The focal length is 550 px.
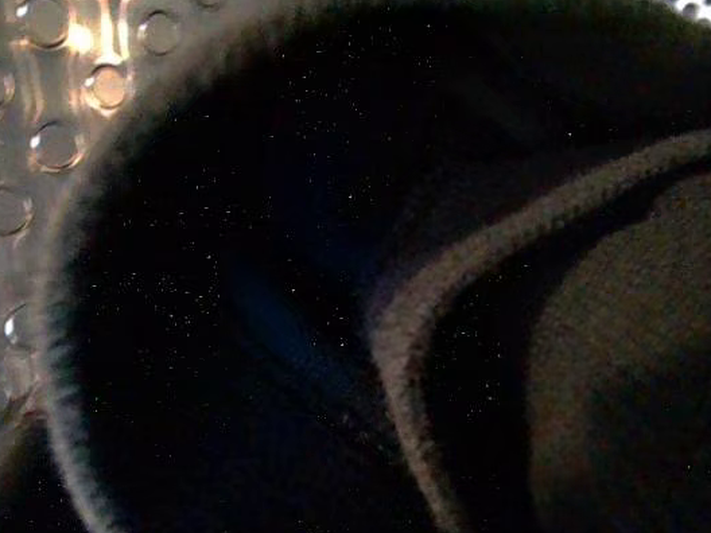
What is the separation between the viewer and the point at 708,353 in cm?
5.2

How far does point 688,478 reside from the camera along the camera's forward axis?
5.1 centimetres

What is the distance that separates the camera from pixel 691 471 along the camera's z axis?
0.166ft

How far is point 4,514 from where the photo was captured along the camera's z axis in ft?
0.199

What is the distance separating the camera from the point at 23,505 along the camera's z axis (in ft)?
0.205

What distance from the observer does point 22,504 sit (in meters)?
0.062

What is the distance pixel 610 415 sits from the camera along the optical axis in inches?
2.17

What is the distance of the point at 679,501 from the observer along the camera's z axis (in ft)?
0.167

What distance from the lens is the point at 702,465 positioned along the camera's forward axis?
0.050 metres
